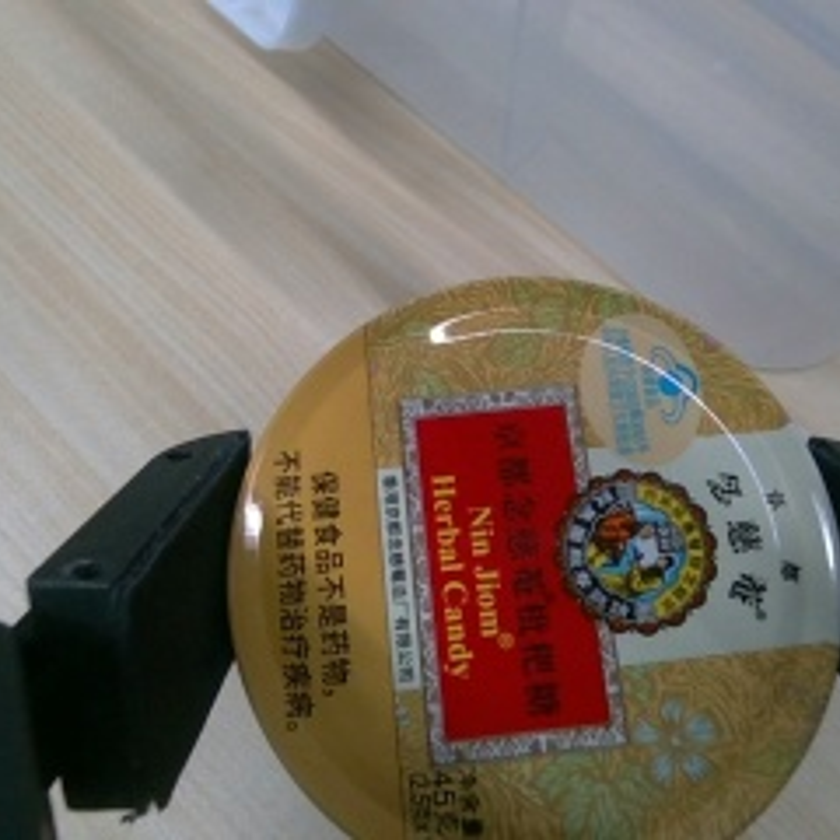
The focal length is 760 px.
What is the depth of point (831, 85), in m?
0.212
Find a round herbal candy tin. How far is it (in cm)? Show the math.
Pixel: (537, 589)
Edges: (232, 558), (838, 558)
Size in the image = 838 - 232 = 606 px
Real size: about 6.4 cm
Distance = focal length * real size / size in the image = 760 * 6.4 / 606 = 8.0 cm
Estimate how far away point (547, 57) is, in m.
0.211
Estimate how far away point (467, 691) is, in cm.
7.6
